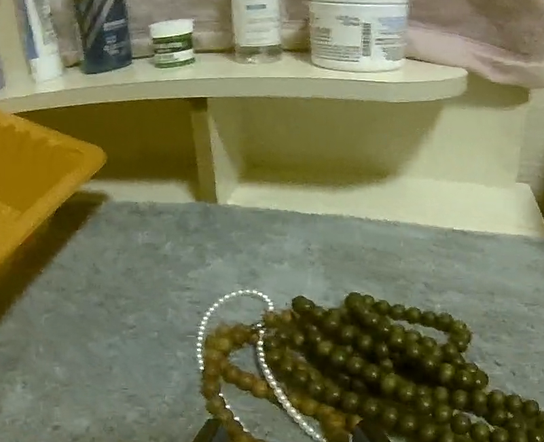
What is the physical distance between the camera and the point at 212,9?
36.4 cm

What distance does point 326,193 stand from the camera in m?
0.380

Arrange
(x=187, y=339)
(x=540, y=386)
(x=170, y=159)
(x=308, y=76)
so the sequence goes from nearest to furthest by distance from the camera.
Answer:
1. (x=540, y=386)
2. (x=187, y=339)
3. (x=308, y=76)
4. (x=170, y=159)

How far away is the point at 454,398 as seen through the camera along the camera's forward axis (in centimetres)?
18.1

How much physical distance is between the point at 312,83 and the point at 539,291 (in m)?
0.175

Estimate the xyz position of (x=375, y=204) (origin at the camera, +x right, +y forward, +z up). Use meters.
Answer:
(0.074, 0.365, 0.013)

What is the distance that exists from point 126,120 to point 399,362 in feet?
1.071

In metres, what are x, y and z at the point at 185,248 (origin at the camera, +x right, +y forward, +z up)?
(-0.053, 0.312, -0.016)

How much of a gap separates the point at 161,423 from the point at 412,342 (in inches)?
4.31

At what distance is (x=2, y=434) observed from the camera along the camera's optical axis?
0.193m

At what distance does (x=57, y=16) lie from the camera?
37.9 cm

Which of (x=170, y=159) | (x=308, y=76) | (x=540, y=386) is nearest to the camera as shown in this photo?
(x=540, y=386)

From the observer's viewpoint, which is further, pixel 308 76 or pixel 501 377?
pixel 308 76

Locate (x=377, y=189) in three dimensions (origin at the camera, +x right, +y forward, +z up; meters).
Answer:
(0.080, 0.384, 0.025)

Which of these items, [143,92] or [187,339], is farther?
[143,92]

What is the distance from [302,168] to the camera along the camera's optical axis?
42.1cm

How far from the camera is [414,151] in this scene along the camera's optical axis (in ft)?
1.293

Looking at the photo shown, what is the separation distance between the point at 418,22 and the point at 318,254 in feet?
0.588

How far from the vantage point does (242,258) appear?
0.982ft

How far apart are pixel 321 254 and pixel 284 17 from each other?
0.571ft

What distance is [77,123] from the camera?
0.426 m

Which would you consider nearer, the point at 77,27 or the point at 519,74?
the point at 519,74

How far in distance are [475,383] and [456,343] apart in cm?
3.1
